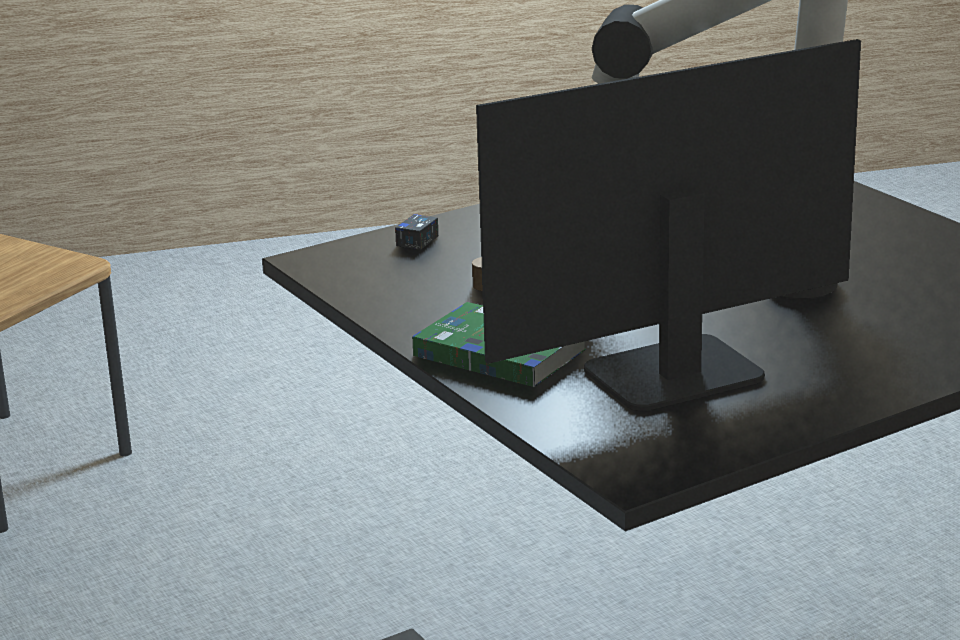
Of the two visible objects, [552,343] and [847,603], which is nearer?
[552,343]

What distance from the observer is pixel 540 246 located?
2467 mm

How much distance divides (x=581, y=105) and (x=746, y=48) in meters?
3.12

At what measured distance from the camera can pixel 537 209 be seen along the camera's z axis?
2.44m

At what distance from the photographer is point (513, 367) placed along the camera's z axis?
8.635ft

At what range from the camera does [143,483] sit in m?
4.02

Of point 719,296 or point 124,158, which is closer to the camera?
point 719,296

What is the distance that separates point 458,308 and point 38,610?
1264 mm

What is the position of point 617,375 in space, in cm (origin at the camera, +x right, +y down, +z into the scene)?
(19.5, 7.9, 262.6)

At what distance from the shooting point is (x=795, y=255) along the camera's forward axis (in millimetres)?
2658

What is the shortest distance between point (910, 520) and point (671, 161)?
1.54 meters

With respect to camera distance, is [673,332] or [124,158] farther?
[124,158]

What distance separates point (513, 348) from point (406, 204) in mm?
2905

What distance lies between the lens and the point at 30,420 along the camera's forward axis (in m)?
4.32

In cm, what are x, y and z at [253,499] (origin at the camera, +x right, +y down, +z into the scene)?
(-48.2, 38.2, 394.3)

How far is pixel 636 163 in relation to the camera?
2484mm

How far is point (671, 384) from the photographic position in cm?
259.5

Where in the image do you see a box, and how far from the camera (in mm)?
(416,231), 3099 mm
